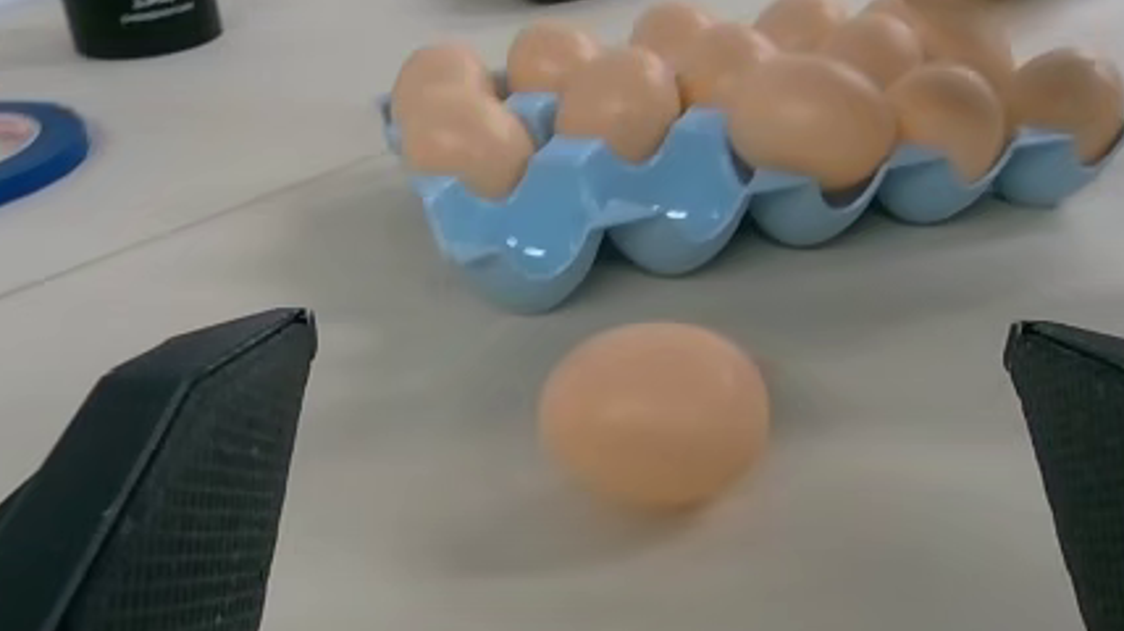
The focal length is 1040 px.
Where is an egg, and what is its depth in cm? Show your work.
Location: (810, 116)
Endpoints: (737, 95), (891, 146)
Span in pixels = sqrt((891 - 737)^2 + (146 - 95)^2) = 162 px
True span: about 4.9 cm
Distance from the camera = focal length * true span / span in pixels = 1040 * 4.9 / 162 = 31.5 cm
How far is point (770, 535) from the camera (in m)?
0.217
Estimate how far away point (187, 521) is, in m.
0.072
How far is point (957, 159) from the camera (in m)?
0.315
